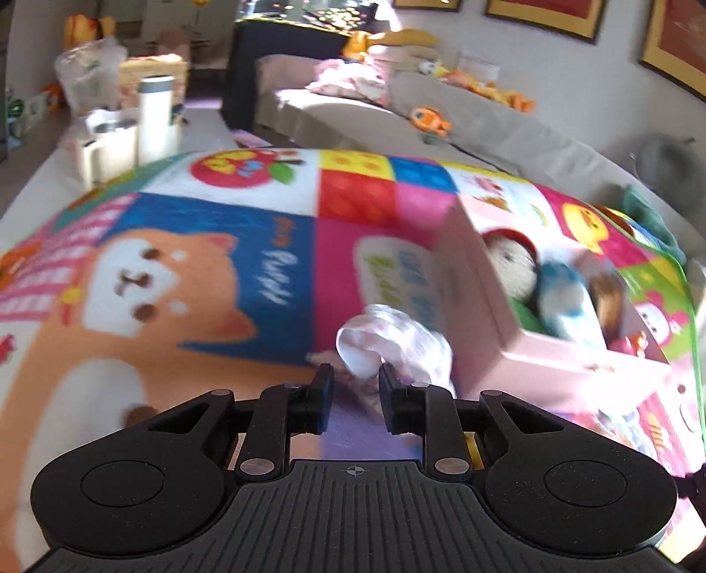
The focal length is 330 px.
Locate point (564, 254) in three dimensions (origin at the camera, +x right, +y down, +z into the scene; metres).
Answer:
(0.247, -0.043, 0.329)

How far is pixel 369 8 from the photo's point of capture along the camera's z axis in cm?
181.9

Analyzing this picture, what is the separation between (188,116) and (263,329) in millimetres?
1176

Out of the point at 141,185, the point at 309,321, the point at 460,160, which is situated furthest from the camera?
the point at 460,160

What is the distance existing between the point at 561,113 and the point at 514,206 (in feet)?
3.75

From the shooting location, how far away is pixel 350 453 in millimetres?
158

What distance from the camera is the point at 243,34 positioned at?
1.54m

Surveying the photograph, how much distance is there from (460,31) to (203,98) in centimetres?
269.6

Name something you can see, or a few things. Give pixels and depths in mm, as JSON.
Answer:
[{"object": "play mat", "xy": [177, 265], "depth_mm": 226}, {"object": "pink box", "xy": [569, 370], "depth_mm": 174}]

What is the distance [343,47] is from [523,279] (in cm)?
231.5

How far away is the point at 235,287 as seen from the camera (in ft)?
0.75

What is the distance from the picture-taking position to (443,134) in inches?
53.48

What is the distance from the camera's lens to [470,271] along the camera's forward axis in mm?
237

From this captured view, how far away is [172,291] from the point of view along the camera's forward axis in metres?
0.20

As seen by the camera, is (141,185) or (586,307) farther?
(141,185)

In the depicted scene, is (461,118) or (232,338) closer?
(232,338)

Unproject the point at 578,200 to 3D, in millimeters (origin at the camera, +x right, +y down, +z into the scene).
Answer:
(459, -185, 543)

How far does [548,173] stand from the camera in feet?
3.38
